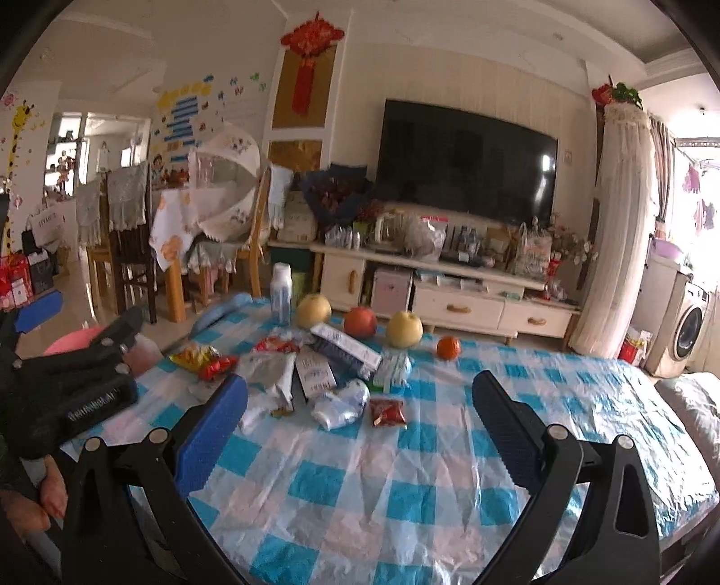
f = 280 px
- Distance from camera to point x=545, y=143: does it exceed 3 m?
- no
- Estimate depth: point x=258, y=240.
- 1.51 m
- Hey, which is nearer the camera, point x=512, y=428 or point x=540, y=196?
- point x=512, y=428
